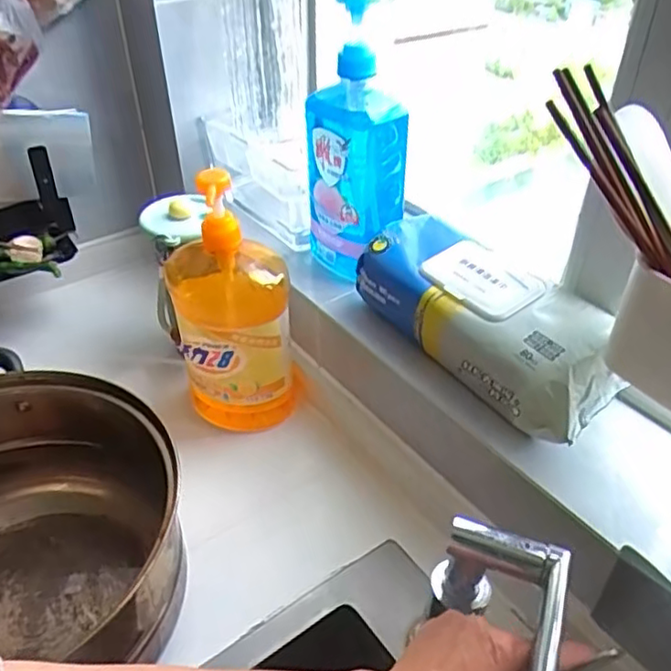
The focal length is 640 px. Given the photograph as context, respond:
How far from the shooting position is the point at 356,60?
1.873 feet

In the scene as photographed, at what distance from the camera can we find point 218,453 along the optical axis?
0.678 meters

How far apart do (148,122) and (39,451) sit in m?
0.695

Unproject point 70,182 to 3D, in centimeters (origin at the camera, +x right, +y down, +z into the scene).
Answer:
(-31.9, -18.4, 78.0)

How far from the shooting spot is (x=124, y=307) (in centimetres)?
93.9

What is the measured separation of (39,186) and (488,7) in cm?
108.8

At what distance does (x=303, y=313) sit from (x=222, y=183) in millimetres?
166

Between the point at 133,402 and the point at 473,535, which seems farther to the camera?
the point at 133,402

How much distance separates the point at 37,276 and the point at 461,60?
41.30 inches

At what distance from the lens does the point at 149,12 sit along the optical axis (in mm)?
758

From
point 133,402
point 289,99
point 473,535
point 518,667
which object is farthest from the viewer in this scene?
point 289,99

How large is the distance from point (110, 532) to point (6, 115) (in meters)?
0.465

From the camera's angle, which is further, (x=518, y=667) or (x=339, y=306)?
(x=339, y=306)

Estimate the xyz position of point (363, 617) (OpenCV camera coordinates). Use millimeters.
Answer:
(23, 235, 533)

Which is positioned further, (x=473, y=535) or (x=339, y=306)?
(x=339, y=306)

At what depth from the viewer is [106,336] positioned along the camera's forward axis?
924 mm

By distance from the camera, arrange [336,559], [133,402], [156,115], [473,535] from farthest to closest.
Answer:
[156,115]
[336,559]
[133,402]
[473,535]

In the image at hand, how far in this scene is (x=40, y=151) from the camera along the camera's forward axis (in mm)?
703

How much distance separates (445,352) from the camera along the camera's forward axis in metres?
0.539

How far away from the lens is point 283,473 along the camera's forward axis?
0.652m

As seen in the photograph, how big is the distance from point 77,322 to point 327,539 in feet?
1.709

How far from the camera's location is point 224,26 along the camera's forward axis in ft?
2.444

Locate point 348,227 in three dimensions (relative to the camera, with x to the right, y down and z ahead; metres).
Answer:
(0.013, -0.109, 0.651)
